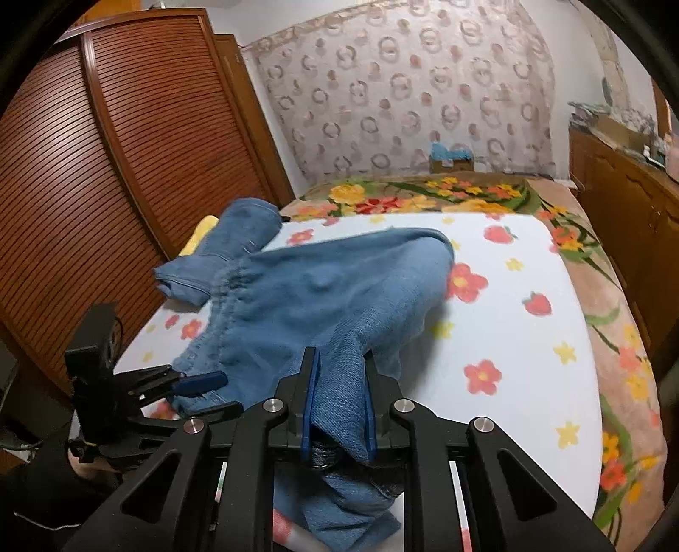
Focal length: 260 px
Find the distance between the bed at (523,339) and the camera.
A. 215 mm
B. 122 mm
A. 215 mm
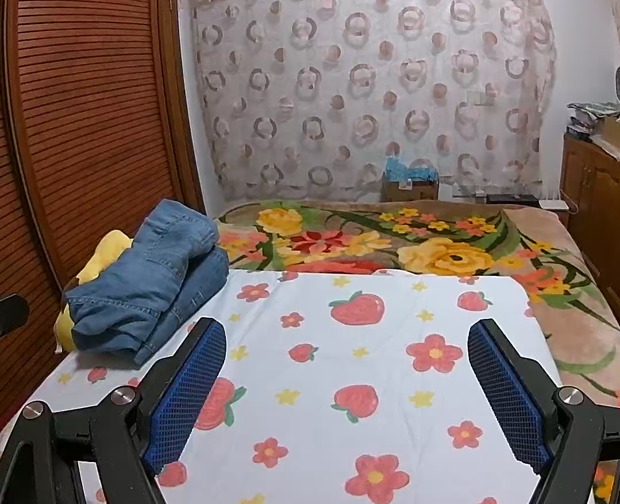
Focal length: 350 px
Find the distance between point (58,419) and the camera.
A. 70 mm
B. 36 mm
A. 70 mm
